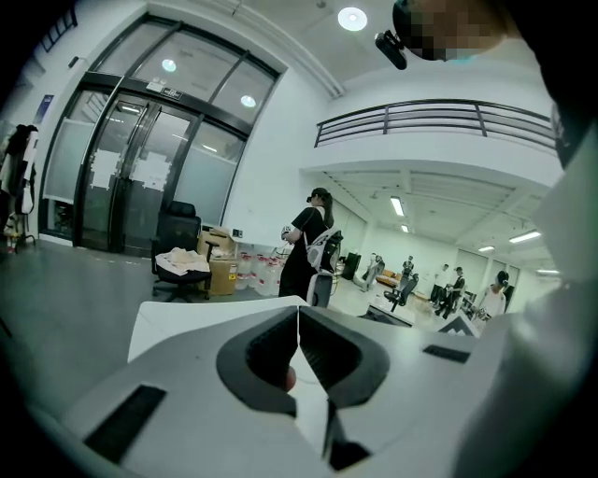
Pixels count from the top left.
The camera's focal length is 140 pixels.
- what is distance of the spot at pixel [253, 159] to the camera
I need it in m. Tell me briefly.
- Close to 2.2 meters.
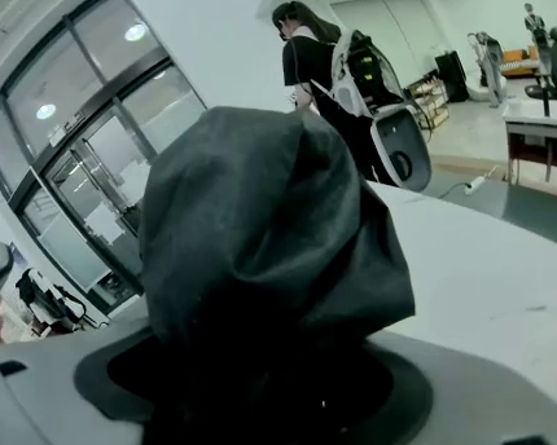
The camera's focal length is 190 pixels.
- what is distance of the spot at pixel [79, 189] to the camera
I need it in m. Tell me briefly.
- Close to 1.9 meters.
